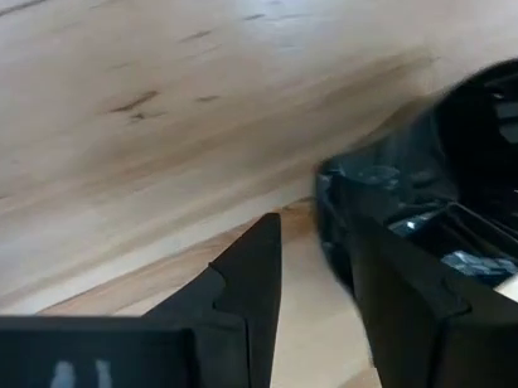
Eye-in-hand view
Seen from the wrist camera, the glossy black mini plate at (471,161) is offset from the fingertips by 5.7 centimeters to the right.
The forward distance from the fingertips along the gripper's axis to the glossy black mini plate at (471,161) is 4.2 centimeters.
